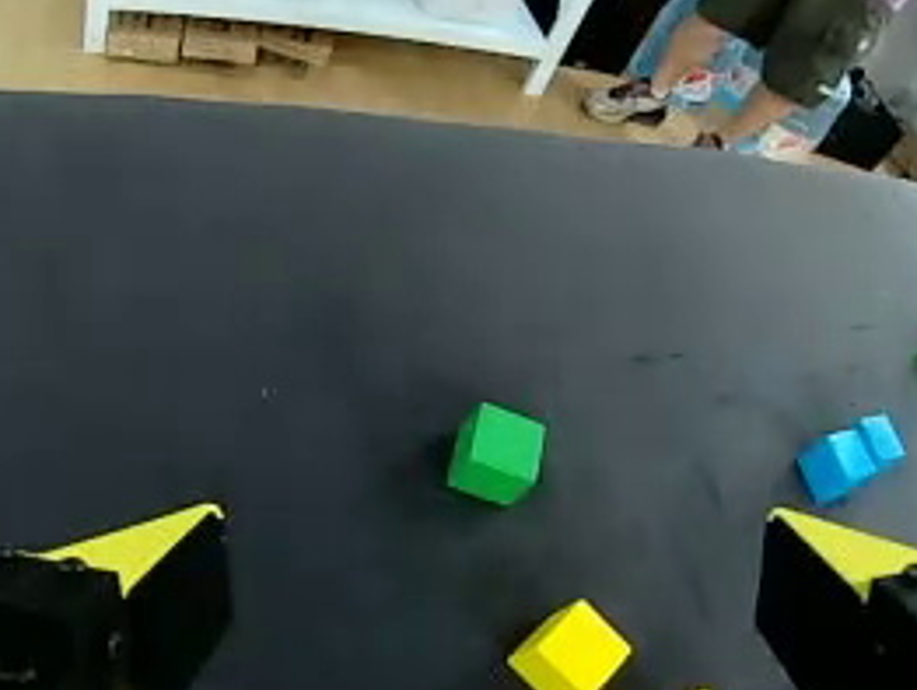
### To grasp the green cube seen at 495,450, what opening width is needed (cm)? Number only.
3.9

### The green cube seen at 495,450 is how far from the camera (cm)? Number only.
29.4

